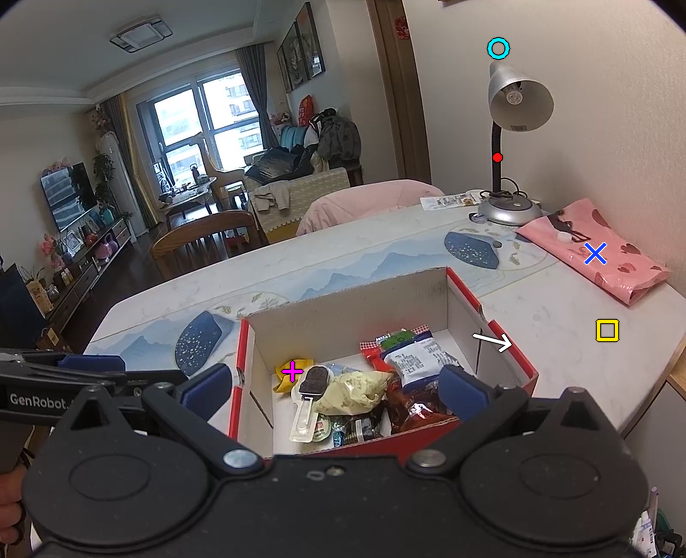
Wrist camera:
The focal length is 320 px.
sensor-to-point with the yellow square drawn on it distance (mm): 365
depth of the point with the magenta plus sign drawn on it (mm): 416
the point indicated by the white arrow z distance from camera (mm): 274
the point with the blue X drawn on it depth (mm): 510
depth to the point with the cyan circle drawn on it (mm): 654
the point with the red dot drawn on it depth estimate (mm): 710
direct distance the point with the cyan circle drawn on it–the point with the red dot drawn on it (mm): 386
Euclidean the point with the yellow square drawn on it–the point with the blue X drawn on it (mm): 239
